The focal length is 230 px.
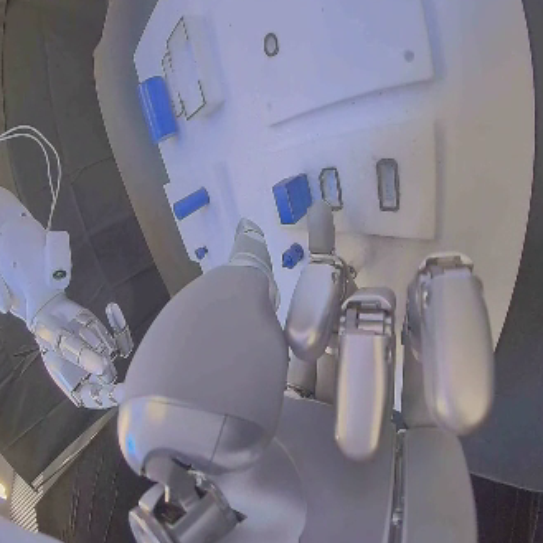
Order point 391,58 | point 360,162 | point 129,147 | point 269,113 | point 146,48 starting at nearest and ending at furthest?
point 391,58 < point 360,162 < point 269,113 < point 146,48 < point 129,147

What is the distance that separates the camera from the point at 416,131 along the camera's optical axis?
0.284 feet

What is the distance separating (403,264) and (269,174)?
11.1cm

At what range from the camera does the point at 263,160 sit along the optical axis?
0.168 meters

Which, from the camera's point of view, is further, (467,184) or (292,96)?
(292,96)

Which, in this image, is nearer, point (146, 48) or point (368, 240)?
point (368, 240)

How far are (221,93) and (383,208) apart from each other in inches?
5.79

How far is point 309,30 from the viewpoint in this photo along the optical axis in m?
0.094

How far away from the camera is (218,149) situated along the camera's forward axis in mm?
198

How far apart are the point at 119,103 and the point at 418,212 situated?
0.520m

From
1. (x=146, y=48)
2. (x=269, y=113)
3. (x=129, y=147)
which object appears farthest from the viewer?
(x=129, y=147)

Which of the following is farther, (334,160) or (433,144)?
(334,160)

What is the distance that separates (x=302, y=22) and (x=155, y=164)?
31.8 cm

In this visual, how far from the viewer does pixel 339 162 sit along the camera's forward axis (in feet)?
0.404

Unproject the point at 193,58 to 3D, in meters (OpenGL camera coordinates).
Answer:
(-0.064, 0.139, -0.145)

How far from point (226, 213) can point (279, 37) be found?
14.1cm

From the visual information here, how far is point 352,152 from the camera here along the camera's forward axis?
115 mm

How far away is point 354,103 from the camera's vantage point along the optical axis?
0.345 feet

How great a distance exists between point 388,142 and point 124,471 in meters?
1.132

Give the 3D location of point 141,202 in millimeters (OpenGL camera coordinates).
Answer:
(-318, 134, -480)

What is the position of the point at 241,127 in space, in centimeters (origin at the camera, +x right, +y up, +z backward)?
(-2.5, 9.4, -16.7)

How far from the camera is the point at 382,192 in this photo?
4.42 inches

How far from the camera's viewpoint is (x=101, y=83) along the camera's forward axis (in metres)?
0.378
